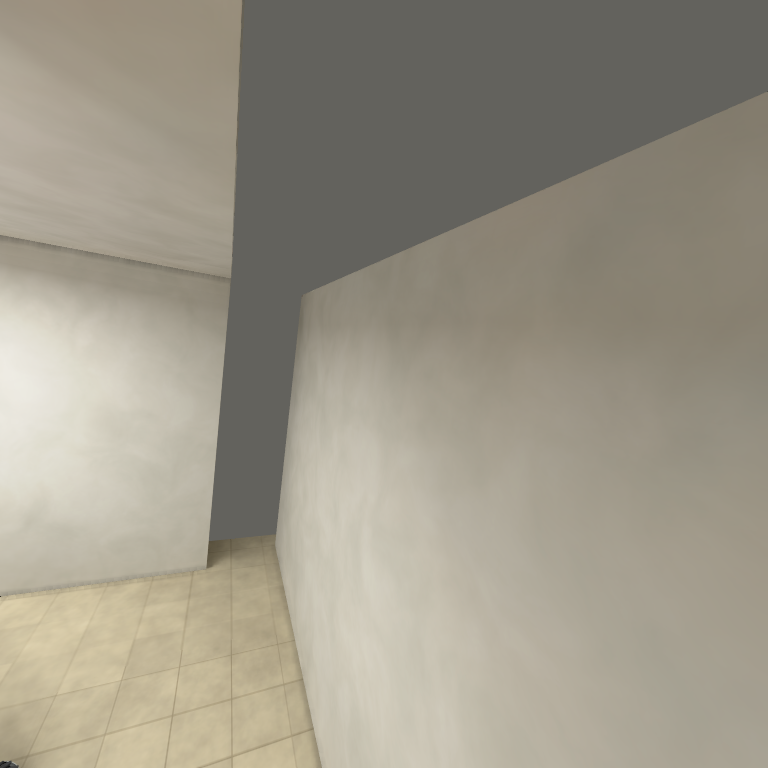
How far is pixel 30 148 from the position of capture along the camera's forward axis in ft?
2.961

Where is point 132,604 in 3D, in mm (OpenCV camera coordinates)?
(-1895, 1662, 2596)

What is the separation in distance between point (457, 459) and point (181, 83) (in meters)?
0.976

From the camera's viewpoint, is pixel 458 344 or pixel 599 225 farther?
pixel 458 344

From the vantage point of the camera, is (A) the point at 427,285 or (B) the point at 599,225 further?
(A) the point at 427,285

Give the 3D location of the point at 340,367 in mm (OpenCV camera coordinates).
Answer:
(-253, -96, 2002)

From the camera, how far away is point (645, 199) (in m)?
0.567

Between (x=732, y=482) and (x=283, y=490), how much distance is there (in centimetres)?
337.3

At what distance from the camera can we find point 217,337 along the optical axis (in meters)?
2.832

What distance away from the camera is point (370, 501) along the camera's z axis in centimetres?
147.1

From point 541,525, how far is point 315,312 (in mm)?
2337

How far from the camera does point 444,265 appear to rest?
1095 mm

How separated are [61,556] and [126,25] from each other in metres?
3.507

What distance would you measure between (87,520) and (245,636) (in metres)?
1.513

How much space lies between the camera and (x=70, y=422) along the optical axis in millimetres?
2524

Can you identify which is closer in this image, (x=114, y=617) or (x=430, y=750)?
(x=430, y=750)

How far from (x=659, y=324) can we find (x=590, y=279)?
0.156 metres

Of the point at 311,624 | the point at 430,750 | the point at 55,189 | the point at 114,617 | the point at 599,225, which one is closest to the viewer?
the point at 599,225

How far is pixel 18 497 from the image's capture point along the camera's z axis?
2468 millimetres

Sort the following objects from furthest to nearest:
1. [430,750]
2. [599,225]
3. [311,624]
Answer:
[311,624], [430,750], [599,225]

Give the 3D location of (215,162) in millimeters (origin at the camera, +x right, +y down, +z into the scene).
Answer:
(-412, -542, 842)

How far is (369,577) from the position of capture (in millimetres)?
1421

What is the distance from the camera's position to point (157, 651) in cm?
225.7
